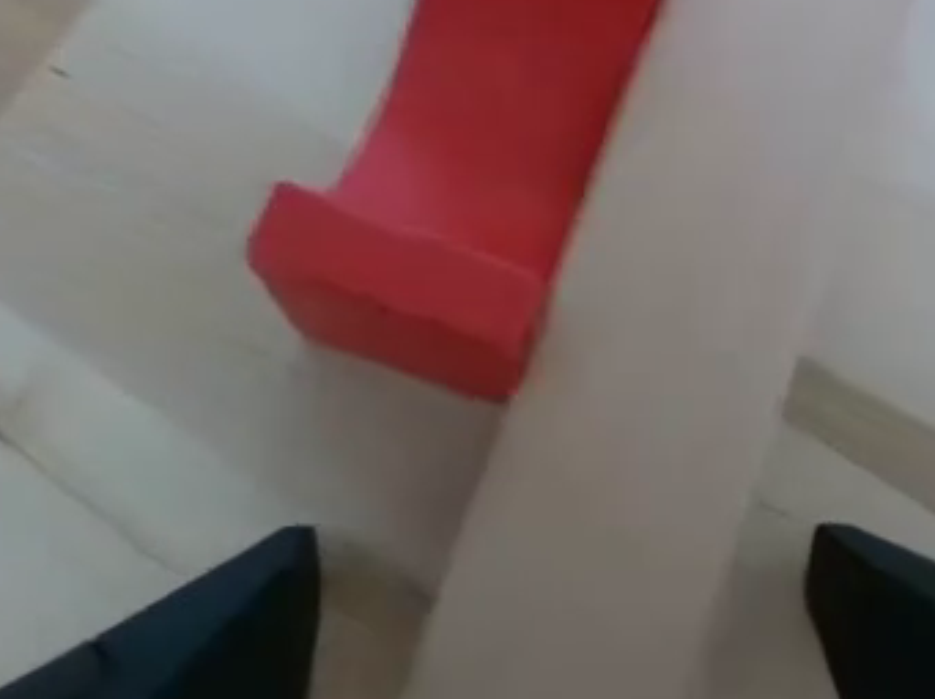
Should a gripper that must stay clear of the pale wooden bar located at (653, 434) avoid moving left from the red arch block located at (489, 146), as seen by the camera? no
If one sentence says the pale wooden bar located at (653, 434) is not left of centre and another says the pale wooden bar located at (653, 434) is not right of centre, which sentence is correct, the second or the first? the first
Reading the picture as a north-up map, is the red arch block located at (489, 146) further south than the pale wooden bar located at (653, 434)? no
